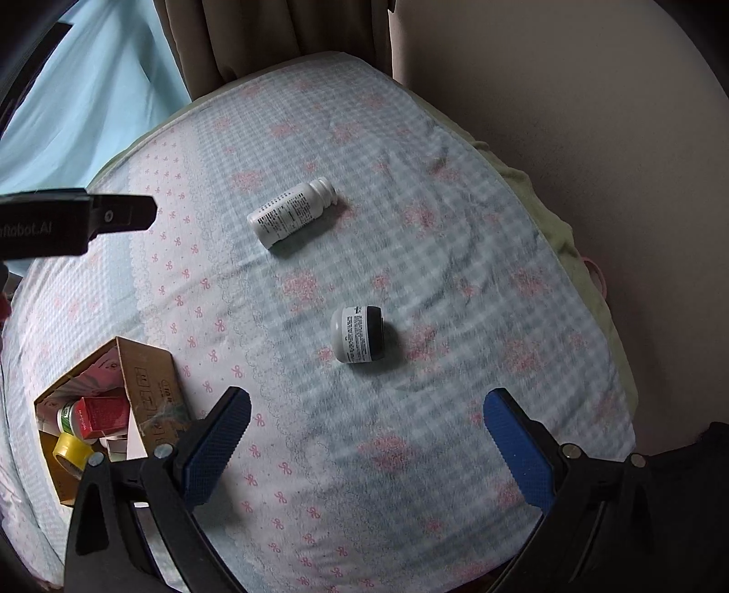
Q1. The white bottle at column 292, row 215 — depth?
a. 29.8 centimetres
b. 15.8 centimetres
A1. a

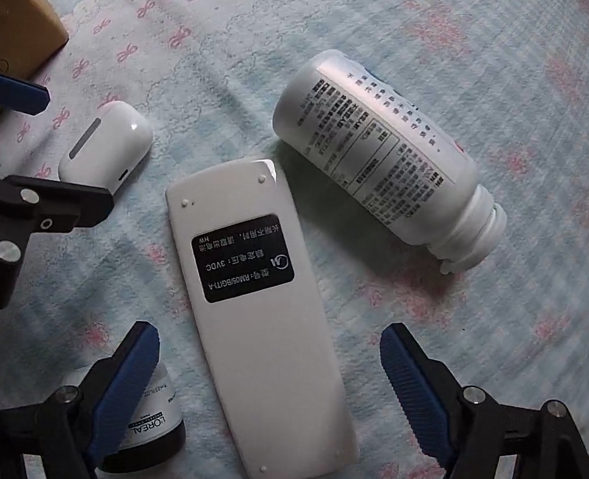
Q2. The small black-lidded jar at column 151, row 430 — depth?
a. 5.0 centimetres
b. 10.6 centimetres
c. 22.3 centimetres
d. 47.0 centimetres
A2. b

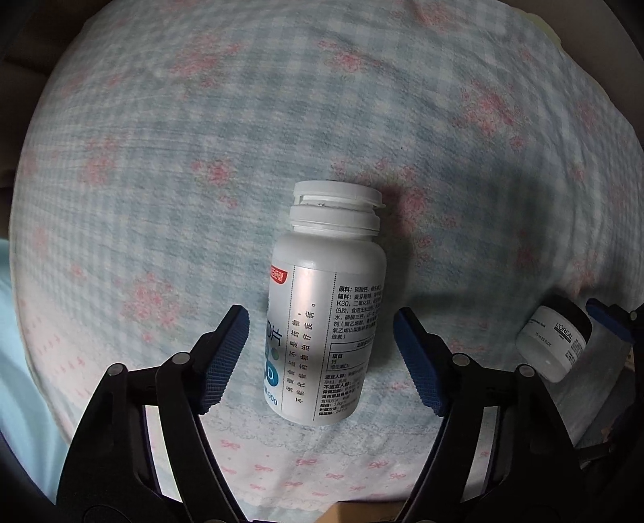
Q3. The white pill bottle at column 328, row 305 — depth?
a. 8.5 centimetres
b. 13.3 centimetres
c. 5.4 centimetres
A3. a

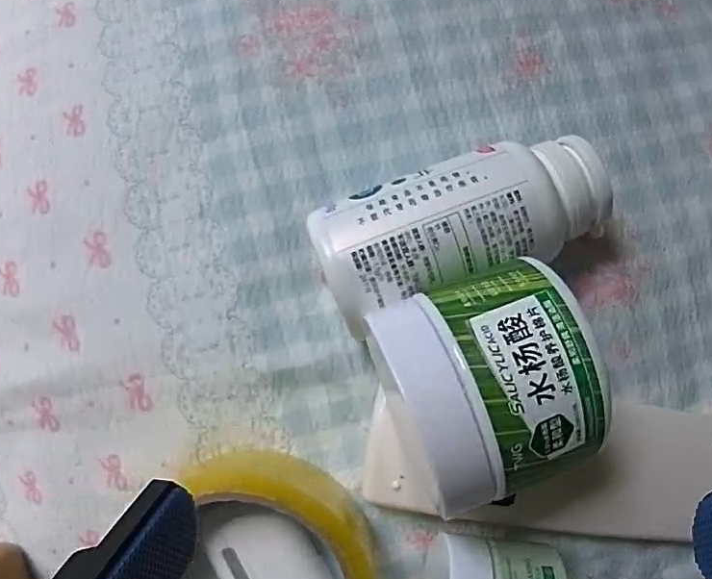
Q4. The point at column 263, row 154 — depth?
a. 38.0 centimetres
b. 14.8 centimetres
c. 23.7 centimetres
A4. c

